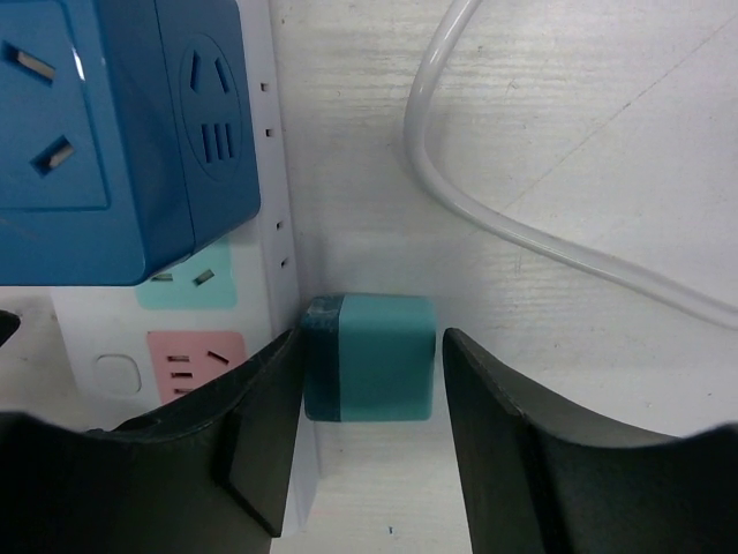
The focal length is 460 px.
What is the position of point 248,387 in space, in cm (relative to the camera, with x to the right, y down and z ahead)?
(-2.7, 2.1, 9.4)

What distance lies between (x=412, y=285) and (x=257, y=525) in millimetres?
95

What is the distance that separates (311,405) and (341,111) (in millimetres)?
98

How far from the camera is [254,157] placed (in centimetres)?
13.0

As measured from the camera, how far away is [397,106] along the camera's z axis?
0.147m

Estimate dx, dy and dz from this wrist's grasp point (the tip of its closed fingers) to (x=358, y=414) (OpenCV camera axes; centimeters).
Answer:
(-0.5, 2.5, 0.1)

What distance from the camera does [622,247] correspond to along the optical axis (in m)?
0.155

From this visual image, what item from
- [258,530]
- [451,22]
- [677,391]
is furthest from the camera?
[677,391]

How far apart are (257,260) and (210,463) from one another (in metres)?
0.076

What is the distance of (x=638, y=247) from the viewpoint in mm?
155

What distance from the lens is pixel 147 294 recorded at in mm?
142

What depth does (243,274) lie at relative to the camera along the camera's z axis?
0.453 ft

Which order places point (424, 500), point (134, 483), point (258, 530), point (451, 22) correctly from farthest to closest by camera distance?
point (424, 500) > point (451, 22) > point (258, 530) > point (134, 483)

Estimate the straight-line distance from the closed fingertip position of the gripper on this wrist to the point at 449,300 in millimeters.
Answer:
35

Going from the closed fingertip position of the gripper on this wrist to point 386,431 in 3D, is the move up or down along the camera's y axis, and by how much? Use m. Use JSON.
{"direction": "down", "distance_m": 0.043}

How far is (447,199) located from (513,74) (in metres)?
0.043

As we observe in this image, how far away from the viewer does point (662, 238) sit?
0.502 feet

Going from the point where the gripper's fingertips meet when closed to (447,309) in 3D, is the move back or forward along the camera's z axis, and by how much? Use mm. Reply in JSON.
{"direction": "forward", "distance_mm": 19}

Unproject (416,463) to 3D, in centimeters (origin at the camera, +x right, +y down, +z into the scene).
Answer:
(1.6, 7.6, 19.2)

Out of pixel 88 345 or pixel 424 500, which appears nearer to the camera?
pixel 88 345

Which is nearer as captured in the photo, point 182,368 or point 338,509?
point 182,368

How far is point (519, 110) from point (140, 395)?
15.8 cm

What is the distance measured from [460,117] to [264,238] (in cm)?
7.3

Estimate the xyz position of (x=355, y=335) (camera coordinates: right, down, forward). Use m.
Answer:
(-0.007, 0.016, 0.141)

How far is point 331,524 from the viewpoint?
207 millimetres

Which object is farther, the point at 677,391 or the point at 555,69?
the point at 677,391

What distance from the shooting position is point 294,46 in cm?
14.4
